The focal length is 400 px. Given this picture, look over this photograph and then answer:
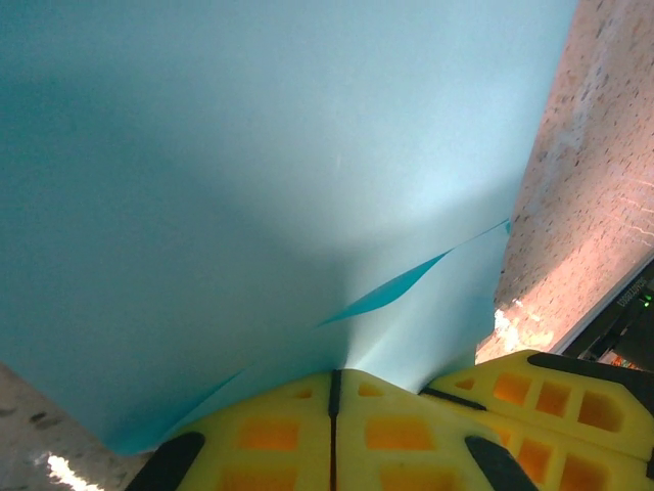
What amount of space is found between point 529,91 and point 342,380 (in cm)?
7.3

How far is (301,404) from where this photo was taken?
73 mm

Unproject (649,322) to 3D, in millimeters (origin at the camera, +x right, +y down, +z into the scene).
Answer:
(275, 66, 336)

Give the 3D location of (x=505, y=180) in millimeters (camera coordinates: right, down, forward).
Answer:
(44, -16, 97)

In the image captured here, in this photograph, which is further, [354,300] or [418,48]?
[354,300]

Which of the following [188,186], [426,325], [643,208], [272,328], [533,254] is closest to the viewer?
[188,186]

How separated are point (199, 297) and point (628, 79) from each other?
0.135m

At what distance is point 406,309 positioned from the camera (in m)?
0.097

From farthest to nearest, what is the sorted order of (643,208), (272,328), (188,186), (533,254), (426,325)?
(643,208), (533,254), (426,325), (272,328), (188,186)

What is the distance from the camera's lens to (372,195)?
0.225 ft

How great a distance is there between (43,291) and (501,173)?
91mm

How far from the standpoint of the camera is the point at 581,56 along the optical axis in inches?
3.60

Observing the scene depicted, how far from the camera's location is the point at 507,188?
0.329ft

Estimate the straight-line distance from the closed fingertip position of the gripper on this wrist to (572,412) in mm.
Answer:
71

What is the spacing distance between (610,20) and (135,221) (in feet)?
0.363

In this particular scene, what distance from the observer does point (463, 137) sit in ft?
0.252

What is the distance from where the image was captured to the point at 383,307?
9.0 centimetres

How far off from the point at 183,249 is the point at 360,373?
51 millimetres

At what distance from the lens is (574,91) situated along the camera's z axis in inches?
3.87

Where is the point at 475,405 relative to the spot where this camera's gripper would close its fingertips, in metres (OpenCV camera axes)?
(0.046, 0.016, 0.031)

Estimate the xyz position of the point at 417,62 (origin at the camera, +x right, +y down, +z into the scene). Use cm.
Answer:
(1.4, -2.8, 6.0)

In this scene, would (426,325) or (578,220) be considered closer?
(426,325)

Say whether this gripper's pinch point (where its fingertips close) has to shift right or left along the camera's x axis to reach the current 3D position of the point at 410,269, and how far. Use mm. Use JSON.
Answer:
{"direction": "right", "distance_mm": 17}

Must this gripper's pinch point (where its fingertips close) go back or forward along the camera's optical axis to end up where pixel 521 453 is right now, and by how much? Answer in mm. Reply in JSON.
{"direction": "forward", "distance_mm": 18}

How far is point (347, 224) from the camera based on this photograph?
0.068 m

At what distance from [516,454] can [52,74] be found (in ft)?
0.430

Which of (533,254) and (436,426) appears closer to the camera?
(436,426)
